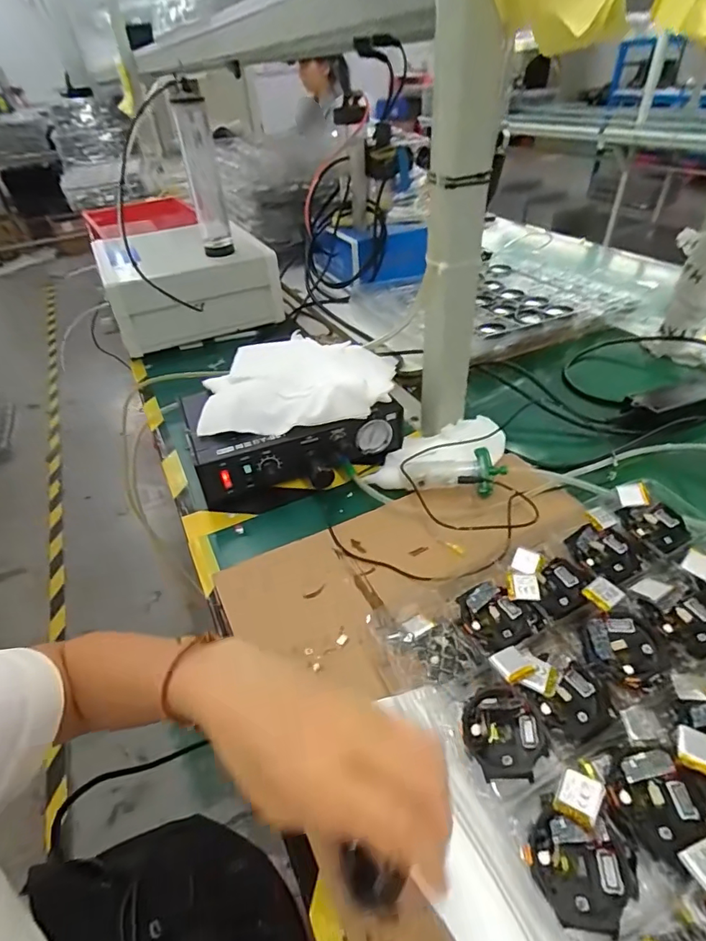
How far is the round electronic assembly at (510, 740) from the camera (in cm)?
30.0
